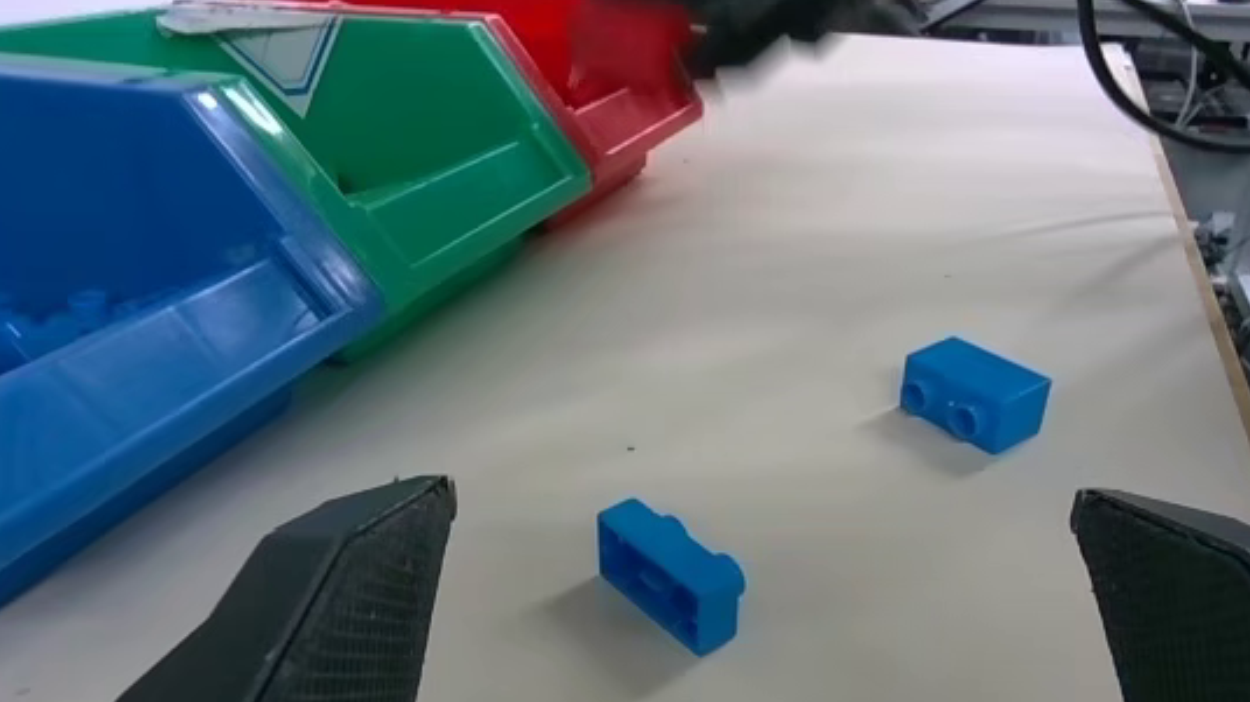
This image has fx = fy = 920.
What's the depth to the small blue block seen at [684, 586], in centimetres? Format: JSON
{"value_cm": 16.5}
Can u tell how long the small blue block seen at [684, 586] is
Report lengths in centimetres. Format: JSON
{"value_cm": 3.4}
